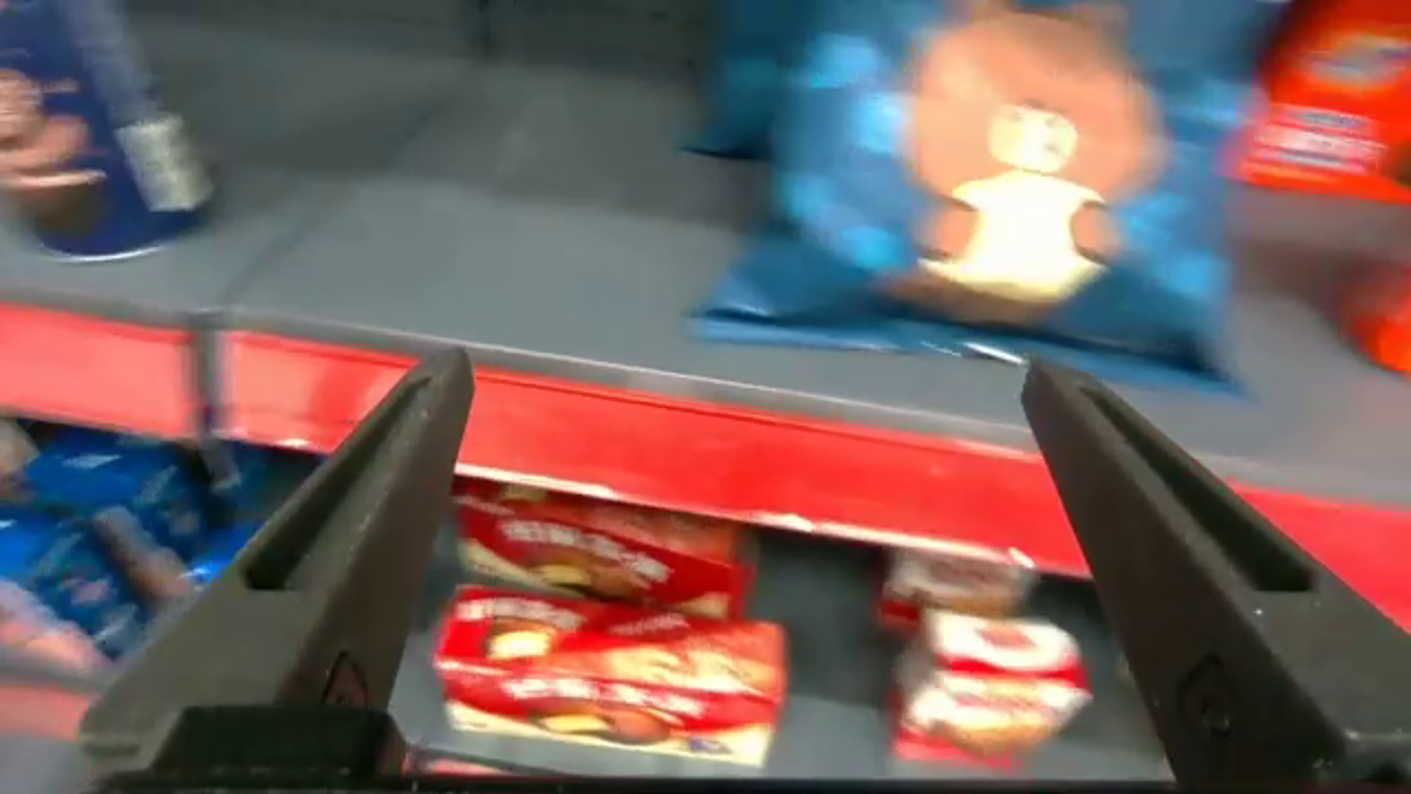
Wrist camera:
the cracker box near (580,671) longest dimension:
24.4 centimetres
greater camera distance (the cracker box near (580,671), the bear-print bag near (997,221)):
The cracker box
